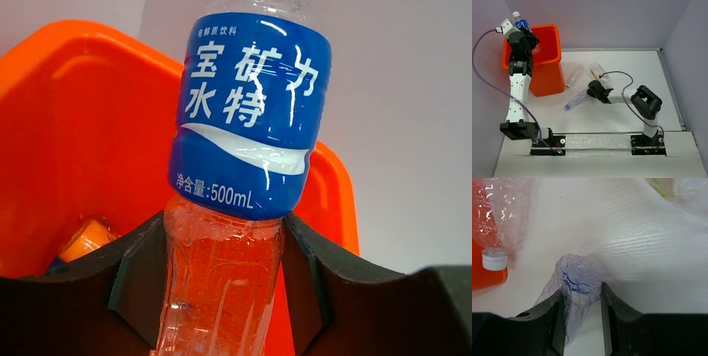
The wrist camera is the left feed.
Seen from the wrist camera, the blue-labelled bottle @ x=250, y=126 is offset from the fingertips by 0.010 m to the right.
